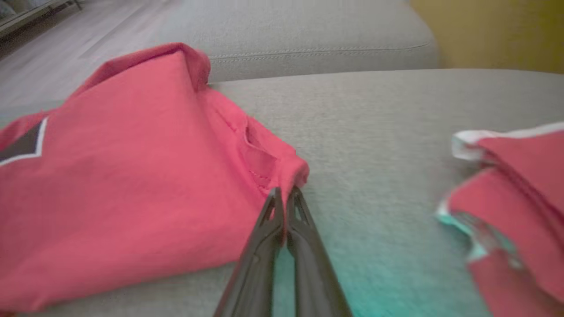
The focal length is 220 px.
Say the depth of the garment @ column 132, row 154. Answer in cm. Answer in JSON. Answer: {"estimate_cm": 12.5}
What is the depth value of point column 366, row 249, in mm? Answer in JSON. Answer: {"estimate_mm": 107}
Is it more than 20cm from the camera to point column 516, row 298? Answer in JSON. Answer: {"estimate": false}
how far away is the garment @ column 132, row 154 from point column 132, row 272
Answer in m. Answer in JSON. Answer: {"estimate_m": 0.066}
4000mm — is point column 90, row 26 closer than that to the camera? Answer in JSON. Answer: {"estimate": true}
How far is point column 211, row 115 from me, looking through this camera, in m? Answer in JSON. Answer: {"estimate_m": 0.168}
